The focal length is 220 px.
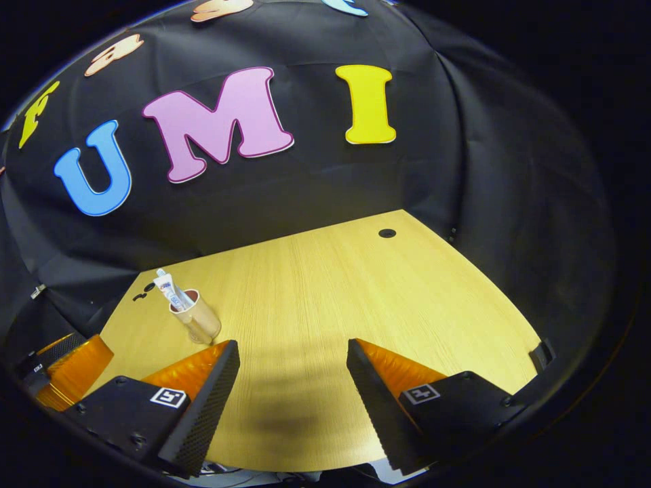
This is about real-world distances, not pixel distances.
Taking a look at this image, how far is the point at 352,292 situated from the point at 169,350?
468mm

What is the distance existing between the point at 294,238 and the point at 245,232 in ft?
0.567

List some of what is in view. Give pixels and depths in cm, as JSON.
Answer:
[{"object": "toothpaste tube", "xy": [167, 290], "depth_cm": 32.9}, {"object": "mug", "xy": [196, 318], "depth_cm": 35.8}]

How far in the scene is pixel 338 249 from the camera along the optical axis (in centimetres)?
64.6

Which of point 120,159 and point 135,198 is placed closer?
point 120,159

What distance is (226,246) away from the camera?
68.1cm

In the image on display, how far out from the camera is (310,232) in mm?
763

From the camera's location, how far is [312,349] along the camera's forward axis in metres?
0.357

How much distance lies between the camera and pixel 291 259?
2.087 feet

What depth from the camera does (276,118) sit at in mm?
473

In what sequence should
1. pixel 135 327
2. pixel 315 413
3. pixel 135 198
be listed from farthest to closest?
pixel 135 198, pixel 135 327, pixel 315 413

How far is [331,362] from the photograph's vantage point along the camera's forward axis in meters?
0.327

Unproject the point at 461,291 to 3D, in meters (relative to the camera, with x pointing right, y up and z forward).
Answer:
(0.315, -0.115, 0.416)

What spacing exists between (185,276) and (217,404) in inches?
27.04

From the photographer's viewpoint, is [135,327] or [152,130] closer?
[152,130]

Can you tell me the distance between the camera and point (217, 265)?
26.07 inches

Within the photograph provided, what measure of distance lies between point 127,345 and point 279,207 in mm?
661

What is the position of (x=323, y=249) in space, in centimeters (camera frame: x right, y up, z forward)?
(-0.5, -1.8, 66.1)
